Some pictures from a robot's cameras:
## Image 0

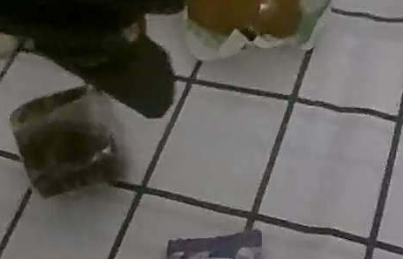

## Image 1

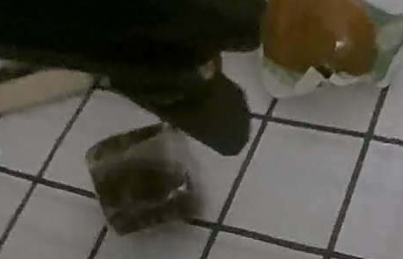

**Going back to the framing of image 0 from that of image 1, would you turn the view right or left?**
right

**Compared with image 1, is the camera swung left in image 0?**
no

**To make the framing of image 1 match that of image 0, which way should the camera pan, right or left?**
right

